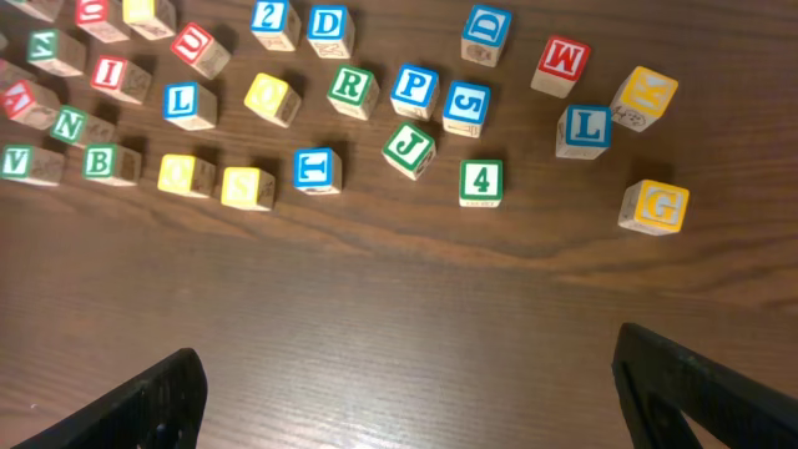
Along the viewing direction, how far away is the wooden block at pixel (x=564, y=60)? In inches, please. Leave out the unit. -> 11.6
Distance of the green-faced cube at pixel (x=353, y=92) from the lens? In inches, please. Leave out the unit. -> 12.5
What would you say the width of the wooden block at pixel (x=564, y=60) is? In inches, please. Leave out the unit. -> 1.2
